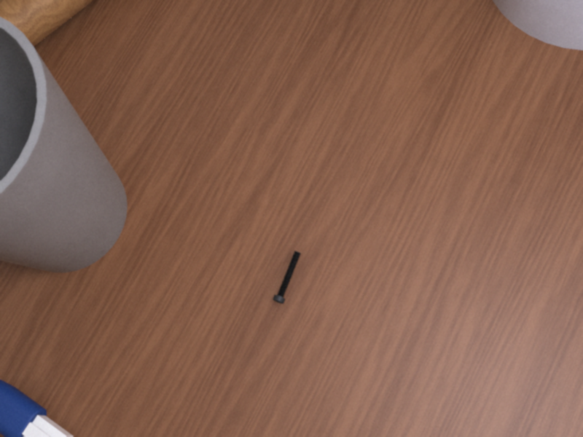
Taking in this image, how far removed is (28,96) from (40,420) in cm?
12.4

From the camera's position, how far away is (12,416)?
0.28 meters

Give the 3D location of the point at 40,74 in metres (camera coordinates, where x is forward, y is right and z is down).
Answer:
(0.221, -0.076, -0.044)

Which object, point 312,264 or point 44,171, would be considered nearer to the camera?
point 44,171

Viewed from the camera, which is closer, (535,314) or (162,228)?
(535,314)

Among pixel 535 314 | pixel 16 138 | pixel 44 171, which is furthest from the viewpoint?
pixel 16 138

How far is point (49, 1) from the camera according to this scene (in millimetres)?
324

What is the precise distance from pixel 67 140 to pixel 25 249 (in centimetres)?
4.6

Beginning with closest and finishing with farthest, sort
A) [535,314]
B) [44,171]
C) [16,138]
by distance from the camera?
[44,171], [535,314], [16,138]

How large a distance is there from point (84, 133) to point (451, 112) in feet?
0.49

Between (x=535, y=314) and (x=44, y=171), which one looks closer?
(x=44, y=171)

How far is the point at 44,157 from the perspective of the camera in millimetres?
222

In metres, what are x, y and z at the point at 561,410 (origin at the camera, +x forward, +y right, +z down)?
(0.264, 0.098, 0.070)

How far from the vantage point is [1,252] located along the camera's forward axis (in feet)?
0.82

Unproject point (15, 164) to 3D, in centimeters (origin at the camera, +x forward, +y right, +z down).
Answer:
(21.3, -8.1, -1.6)

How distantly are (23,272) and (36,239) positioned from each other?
0.07m

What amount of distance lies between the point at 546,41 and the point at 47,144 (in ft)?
0.68

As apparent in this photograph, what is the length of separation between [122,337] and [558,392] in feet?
0.56

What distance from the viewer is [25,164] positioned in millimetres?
213

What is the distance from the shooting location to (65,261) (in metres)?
0.29

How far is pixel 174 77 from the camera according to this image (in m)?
0.33

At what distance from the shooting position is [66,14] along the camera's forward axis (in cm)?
33.2

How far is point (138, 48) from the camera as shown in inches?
13.22
